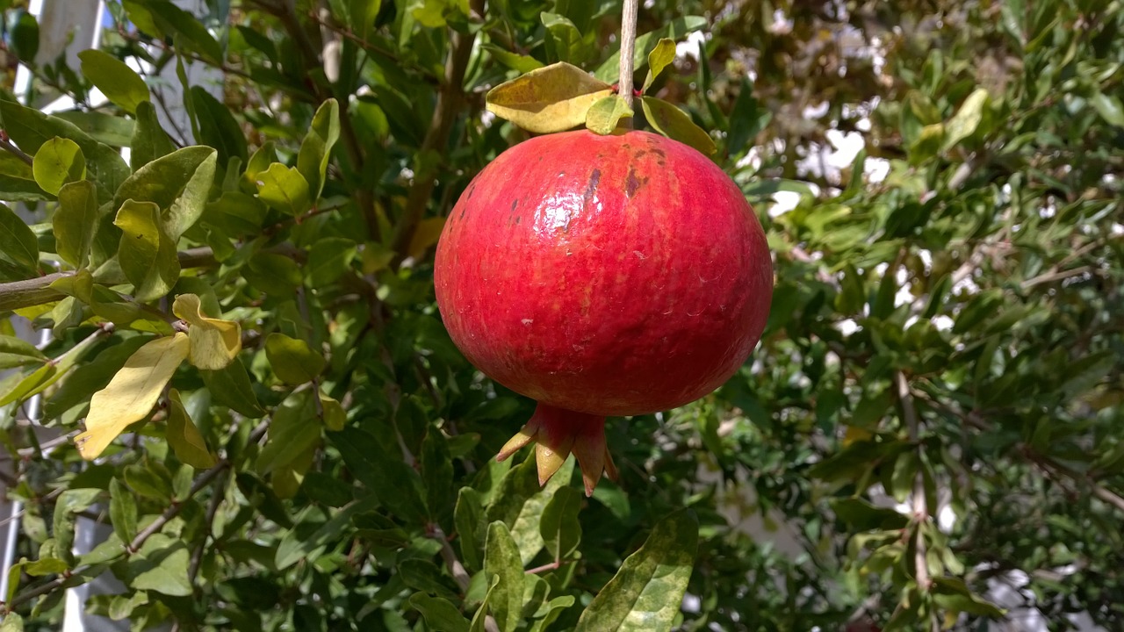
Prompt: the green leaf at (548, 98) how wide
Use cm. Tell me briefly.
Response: 2 cm, roughly.

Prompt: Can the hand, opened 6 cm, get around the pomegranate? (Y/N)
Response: N

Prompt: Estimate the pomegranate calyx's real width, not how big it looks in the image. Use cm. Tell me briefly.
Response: It's about 3 cm across.

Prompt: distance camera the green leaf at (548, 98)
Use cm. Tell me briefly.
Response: Somewhere near 28 cm.

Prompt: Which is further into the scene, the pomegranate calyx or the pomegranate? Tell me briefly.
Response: Farther: the pomegranate calyx

